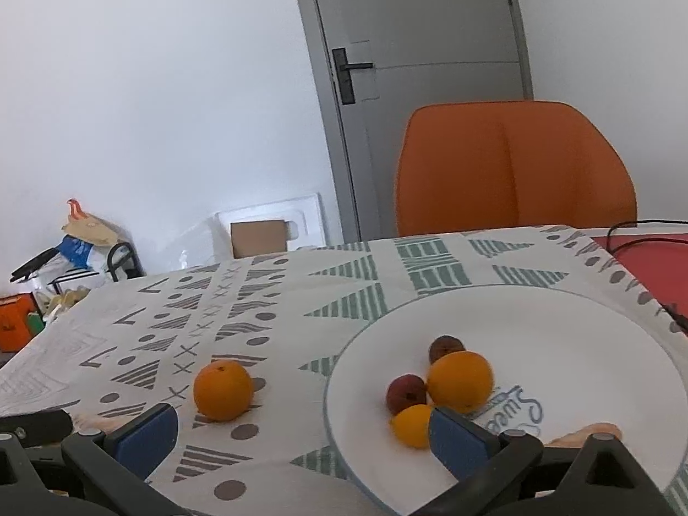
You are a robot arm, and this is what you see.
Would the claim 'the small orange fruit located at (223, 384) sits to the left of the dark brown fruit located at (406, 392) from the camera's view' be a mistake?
no
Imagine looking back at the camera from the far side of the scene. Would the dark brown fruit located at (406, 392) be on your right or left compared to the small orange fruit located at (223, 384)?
left
